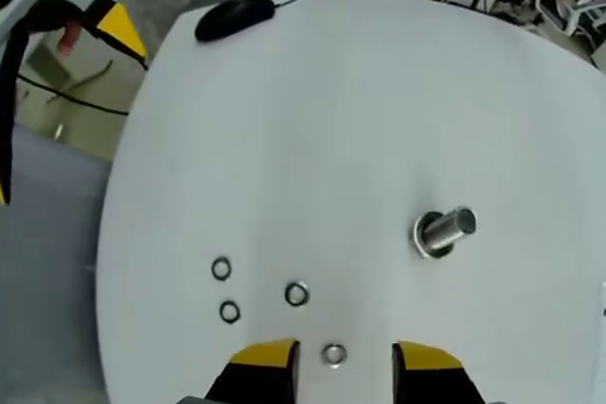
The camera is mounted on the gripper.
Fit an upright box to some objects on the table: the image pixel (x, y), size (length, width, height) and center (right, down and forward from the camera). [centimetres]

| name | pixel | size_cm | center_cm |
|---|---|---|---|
| metal bolt | [435, 233] | [3.3, 2.6, 6.7] | [9.3, 1.9, 16.6] |

